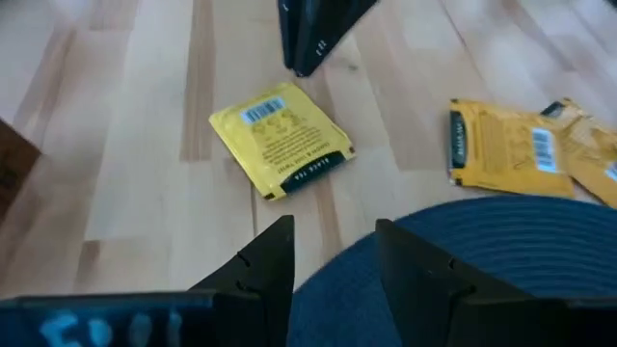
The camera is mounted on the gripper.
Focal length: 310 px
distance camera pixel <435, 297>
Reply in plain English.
That's 3 inches.
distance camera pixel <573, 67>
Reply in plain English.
That's 10 inches.
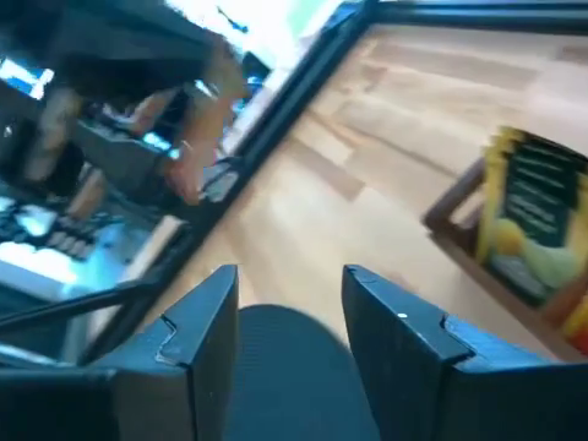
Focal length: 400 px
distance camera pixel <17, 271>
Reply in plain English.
That's 122 inches.
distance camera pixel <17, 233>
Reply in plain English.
That's 60 inches.
